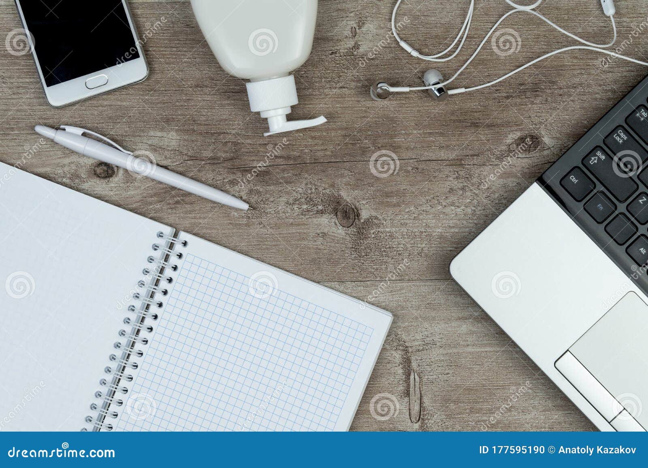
**Question:** The pen clip, the white pen: bigger?
**Answer:** white pen

**Question:** For the white pen, is its width over 0.9 inches? Reply YES or NO.
**Answer:** NO

**Question:** How about the black keyboard key at (610, 174), does it exceed 2 inches across? Reply YES or NO.
**Answer:** NO

**Question:** I need the width of the graph paper page at (252, 349). Use inches.
**Answer:** 6.1

